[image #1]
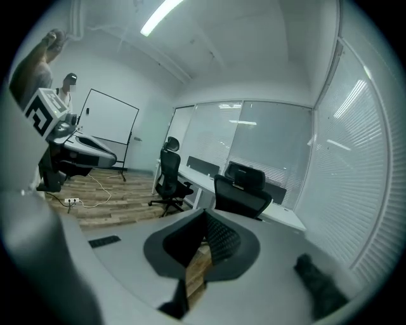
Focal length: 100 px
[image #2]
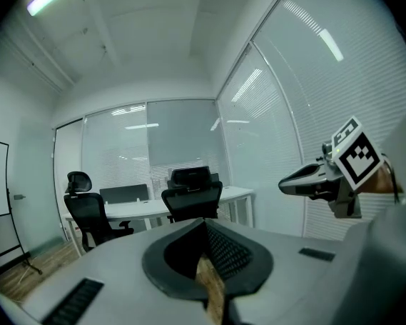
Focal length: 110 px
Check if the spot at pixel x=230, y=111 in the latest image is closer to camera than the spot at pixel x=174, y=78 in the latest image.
Yes
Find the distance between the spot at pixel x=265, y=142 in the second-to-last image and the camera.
Maybe 1.36 m.
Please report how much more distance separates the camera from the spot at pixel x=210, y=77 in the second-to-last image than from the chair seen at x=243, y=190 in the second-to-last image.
I'd say 1.55 m.
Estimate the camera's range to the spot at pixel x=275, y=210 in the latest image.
The camera is 0.95 m from the spot at pixel x=275, y=210 in the latest image.
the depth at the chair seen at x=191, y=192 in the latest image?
I'd estimate 0.86 m.
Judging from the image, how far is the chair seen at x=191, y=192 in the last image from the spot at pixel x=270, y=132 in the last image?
I get 0.92 m.
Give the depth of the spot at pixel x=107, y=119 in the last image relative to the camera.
1.45 m or so.
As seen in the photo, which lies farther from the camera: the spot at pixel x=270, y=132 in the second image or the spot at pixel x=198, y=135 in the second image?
The spot at pixel x=198, y=135 in the second image sits farther back.
